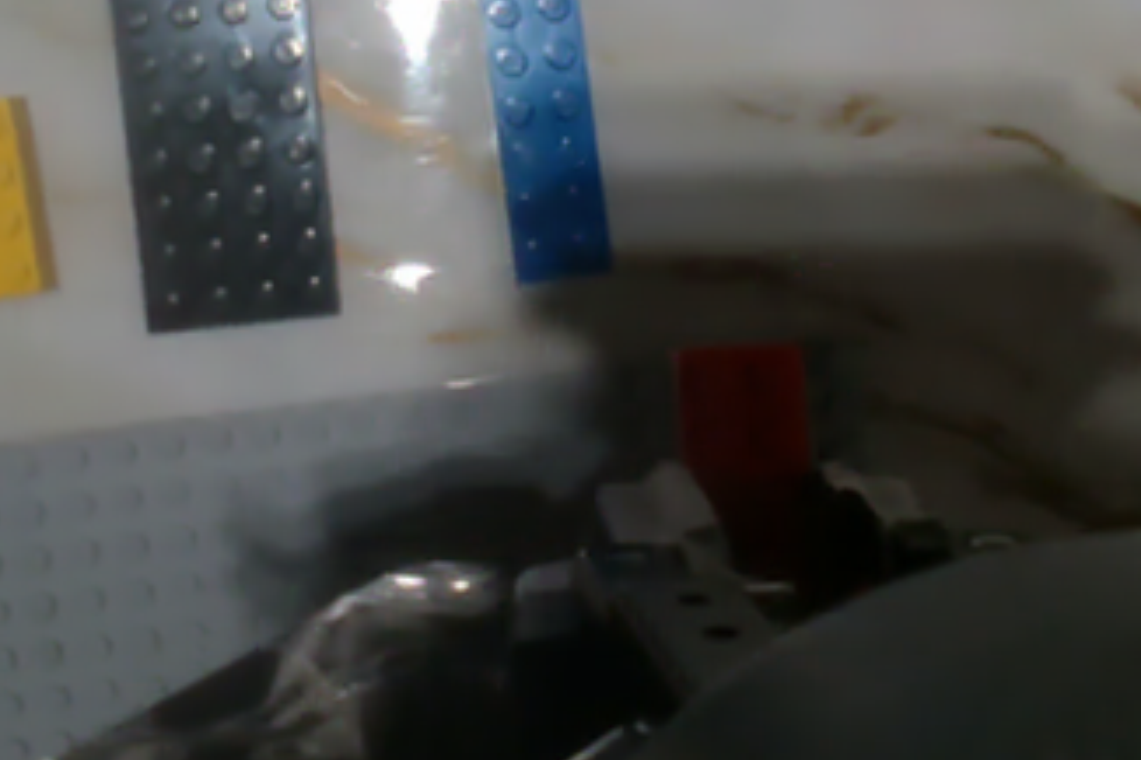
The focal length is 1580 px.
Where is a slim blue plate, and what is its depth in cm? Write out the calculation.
Position in the image: (547, 124)
Endpoints: (497, 137), (594, 125)
Size in pixels = √((594 − 497)² + (137 − 125)²) = 98 px
Actual size ≈ 1.6 cm
Distance = focal length × actual size / size in pixels = 1580 × 1.6 / 98 = 25.8 cm
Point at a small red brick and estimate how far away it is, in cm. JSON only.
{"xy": [743, 411], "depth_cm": 21.2}
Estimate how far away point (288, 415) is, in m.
0.264
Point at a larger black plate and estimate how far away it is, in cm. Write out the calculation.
Position in the image: (225, 134)
Endpoints: (127, 141), (318, 121)
Size in pixels = √((318 − 127)² + (141 − 121)²) = 192 px
Actual size ≈ 3.2 cm
Distance = focal length × actual size / size in pixels = 1580 × 3.2 / 192 = 26.3 cm
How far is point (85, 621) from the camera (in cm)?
26.5
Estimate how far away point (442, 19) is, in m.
0.262
